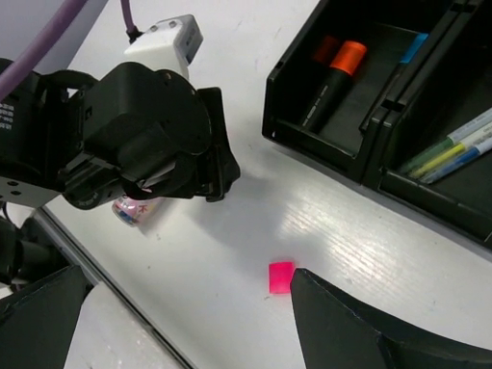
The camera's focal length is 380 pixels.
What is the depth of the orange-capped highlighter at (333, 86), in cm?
41.0
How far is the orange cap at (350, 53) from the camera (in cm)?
38.0
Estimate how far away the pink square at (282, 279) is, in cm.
38.0
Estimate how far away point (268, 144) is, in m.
0.434
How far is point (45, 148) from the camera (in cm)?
23.2
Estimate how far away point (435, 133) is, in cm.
34.3
